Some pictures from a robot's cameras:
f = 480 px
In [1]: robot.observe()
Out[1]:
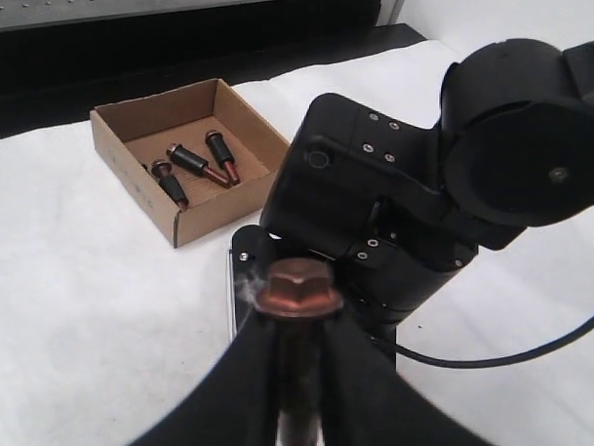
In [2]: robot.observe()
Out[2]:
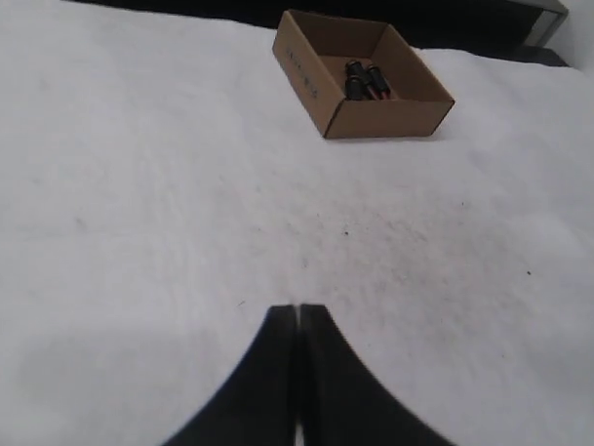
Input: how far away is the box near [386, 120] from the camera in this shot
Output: It's roughly 48.6 centimetres from the lens.
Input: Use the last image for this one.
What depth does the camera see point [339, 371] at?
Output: Around 8.5 centimetres.
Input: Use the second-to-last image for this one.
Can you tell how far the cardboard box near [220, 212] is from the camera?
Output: Looks like 44.5 centimetres.
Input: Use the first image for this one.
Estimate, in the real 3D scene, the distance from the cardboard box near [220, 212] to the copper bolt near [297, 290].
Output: roughly 34.9 centimetres
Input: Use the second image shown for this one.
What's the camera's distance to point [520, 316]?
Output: About 40.1 centimetres.
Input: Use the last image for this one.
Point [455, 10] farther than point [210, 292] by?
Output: The gap is 48.3 centimetres.
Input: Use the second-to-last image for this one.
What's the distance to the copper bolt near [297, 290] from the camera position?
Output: It's roughly 10.3 centimetres from the lens.
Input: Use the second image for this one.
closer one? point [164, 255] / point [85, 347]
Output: Pretty sure it's point [85, 347].
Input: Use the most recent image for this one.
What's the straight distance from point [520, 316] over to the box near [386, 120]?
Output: Around 21.9 centimetres.
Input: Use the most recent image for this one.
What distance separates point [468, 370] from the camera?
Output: 35.0 centimetres, roughly.
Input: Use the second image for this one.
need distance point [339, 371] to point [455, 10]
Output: Just about 85.4 centimetres.
